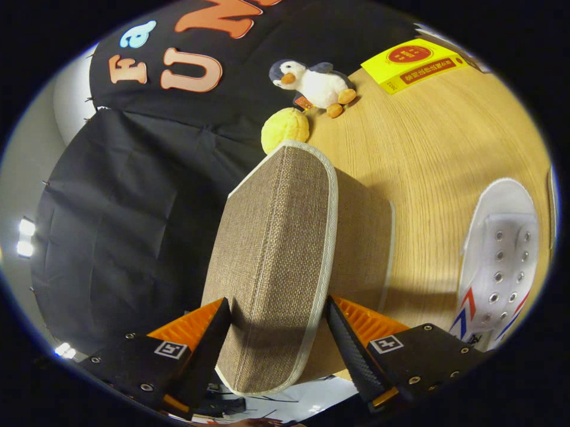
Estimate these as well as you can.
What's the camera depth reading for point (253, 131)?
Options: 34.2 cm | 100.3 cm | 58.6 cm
100.3 cm
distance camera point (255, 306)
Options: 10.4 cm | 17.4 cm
10.4 cm
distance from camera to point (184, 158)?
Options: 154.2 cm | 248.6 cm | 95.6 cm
95.6 cm
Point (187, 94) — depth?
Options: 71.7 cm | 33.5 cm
71.7 cm
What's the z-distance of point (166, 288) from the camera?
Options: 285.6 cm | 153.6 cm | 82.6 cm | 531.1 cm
82.6 cm
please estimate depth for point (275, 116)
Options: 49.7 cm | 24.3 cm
49.7 cm
